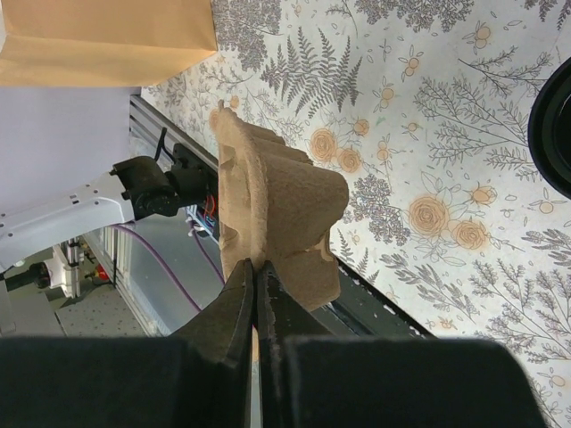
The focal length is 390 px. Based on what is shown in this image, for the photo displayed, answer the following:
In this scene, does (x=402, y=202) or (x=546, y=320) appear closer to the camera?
(x=546, y=320)

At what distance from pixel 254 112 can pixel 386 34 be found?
0.211m

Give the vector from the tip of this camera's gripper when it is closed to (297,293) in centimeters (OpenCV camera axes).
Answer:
(1.6, 1.4, 1.6)

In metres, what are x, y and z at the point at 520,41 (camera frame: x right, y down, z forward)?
(0.181, -0.133, 0.310)

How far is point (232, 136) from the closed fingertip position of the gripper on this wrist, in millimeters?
51

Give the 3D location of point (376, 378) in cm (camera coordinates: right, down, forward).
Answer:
(0.7, 1.3, 3.2)

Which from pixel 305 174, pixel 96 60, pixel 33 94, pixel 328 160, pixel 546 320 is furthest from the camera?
pixel 33 94

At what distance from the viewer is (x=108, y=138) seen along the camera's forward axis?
0.812m

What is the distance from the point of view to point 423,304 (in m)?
0.413

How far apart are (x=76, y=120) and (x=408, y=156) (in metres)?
0.657

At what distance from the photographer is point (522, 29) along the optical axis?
30.8 centimetres

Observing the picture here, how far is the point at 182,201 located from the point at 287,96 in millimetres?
239

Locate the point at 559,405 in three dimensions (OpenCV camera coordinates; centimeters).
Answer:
(23.3, 16.3, 34.0)

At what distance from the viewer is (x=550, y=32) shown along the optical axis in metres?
0.297

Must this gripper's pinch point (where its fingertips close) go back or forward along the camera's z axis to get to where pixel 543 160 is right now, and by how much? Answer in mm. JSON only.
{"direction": "forward", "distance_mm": 66}

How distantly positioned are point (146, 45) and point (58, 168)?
0.422m

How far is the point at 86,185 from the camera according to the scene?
522 millimetres

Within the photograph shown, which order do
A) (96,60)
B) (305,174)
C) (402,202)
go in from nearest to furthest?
(305,174) → (402,202) → (96,60)

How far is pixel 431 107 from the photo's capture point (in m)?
0.368

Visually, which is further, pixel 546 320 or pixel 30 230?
pixel 30 230

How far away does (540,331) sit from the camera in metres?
0.340

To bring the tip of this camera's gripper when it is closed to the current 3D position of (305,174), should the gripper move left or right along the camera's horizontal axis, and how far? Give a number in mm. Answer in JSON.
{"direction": "right", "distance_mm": 19}

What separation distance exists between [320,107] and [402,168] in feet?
0.409

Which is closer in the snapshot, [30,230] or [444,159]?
[444,159]

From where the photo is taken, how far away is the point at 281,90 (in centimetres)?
49.4

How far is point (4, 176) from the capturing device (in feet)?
2.314

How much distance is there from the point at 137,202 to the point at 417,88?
38.7 centimetres
